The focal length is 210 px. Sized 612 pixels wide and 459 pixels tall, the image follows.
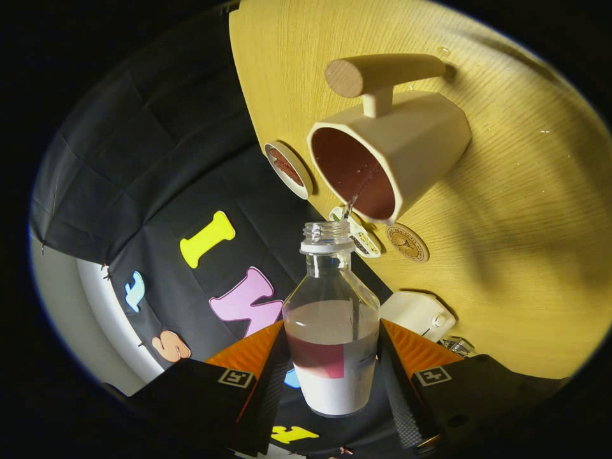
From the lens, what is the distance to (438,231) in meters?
0.230

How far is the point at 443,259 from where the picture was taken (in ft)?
0.844

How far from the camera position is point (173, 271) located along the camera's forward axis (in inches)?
33.18

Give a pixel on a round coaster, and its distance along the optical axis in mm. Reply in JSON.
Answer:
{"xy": [407, 243], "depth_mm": 312}

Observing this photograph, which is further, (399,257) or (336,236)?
(399,257)

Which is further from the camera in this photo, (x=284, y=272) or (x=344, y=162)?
(x=284, y=272)

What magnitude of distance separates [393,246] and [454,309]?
0.204 metres

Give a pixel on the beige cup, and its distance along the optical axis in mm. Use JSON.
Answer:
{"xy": [391, 153], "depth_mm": 88}

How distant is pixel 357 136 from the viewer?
91 mm

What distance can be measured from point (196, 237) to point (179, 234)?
12.2 cm

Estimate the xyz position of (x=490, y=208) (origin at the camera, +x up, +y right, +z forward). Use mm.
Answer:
(25, 167, 136)

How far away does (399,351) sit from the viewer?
8.6cm

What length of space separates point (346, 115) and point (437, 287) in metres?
0.373

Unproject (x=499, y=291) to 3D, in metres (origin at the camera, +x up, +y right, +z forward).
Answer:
(-0.090, 0.246, 0.171)

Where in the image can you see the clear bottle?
(332,331)

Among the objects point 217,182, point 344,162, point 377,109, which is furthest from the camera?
point 217,182

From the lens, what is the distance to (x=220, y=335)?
714 mm

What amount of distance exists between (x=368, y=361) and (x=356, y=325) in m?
0.036

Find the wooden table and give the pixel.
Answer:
(528, 210)

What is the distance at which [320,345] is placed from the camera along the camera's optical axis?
98 millimetres

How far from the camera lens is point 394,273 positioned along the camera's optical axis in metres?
0.475
